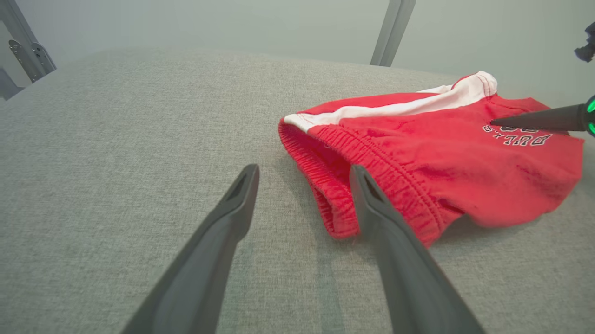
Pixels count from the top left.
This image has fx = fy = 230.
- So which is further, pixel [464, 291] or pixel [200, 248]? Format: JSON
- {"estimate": "pixel [464, 291]"}
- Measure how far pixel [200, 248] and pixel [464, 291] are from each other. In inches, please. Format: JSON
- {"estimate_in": 6.0}
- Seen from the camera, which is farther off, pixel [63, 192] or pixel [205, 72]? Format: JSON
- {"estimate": "pixel [205, 72]"}
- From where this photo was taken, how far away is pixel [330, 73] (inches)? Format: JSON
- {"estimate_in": 11.6}
